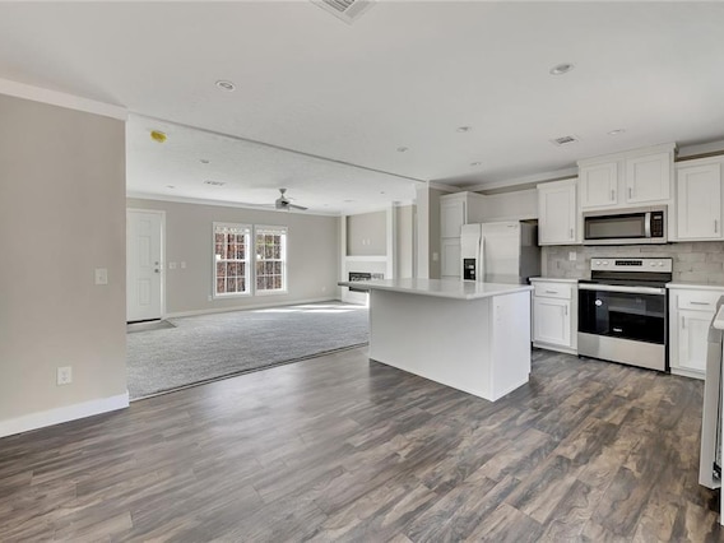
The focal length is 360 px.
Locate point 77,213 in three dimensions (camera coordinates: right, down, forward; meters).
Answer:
(-2.17, -0.44, 2.66)

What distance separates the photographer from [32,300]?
248 cm

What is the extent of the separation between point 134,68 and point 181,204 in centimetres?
547

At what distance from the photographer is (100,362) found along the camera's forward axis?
9.02 feet

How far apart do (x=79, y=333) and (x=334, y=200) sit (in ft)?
18.4

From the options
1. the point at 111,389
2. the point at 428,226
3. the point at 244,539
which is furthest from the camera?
the point at 428,226

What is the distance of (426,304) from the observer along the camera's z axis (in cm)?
361

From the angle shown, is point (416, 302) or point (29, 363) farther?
point (416, 302)

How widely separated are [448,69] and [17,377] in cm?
362

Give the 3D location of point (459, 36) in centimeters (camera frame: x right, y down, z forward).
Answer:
(54, -132, 201)

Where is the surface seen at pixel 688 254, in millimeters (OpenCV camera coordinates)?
(3600, -189, 4013)

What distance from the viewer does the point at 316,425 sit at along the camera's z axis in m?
2.60

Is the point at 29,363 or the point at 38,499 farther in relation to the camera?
the point at 29,363

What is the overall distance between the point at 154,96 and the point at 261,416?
2.57 meters

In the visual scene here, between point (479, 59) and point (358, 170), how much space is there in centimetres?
287

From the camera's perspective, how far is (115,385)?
111 inches

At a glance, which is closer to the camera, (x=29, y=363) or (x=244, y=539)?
(x=244, y=539)

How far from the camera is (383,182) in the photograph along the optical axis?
588cm

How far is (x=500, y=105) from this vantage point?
9.53ft

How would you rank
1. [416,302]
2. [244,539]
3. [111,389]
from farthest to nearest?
[416,302] → [111,389] → [244,539]

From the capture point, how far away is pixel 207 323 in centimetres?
651

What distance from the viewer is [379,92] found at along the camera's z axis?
8.75 feet

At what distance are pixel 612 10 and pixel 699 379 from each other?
3.64m
